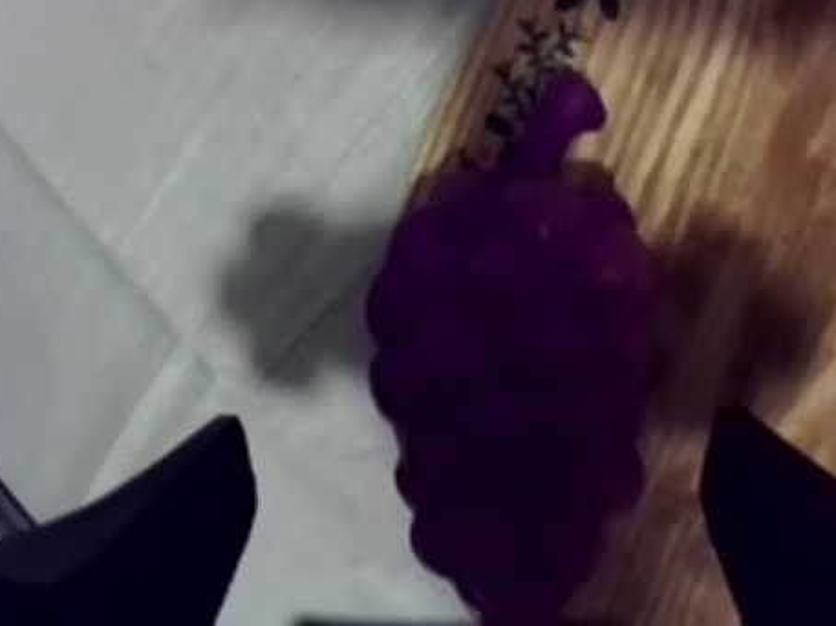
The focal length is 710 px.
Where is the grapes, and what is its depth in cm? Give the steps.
Position in the image: (511, 332)
Edges: (375, 354), (652, 345)
Size in pixels = √((652 - 375)² + (354 - 345)²) = 277 px
Actual size ≈ 5.6 cm
Distance = focal length × actual size / size in pixels = 710 × 5.6 / 277 = 14.4 cm
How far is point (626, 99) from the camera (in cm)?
17.0
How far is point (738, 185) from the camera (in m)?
0.171
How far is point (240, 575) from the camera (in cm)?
21.7
